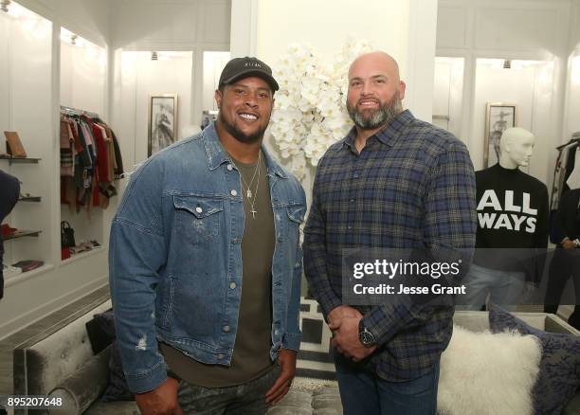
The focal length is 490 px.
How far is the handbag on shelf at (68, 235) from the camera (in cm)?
507.0
